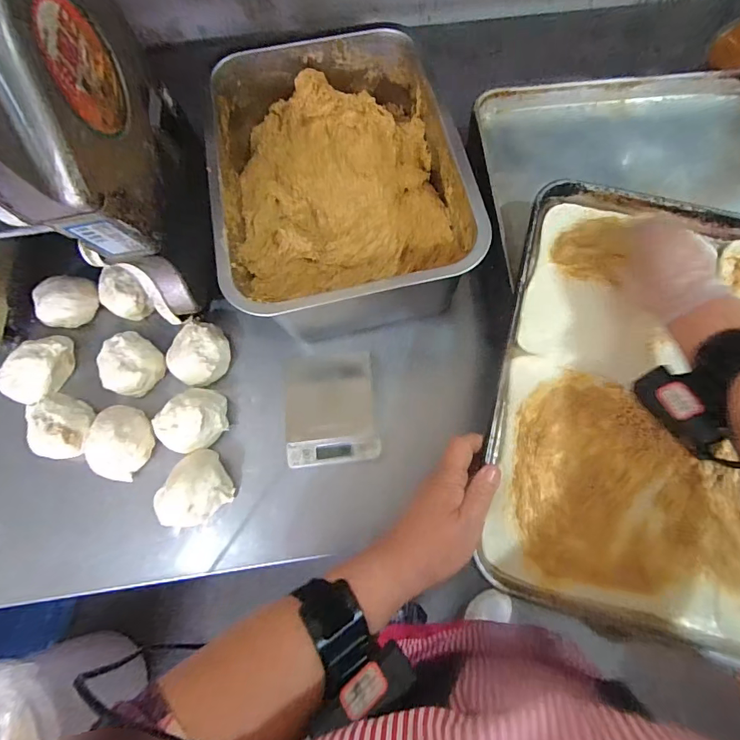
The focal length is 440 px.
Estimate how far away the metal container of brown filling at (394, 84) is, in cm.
52.1
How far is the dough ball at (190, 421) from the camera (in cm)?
48.7
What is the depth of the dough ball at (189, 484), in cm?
46.2
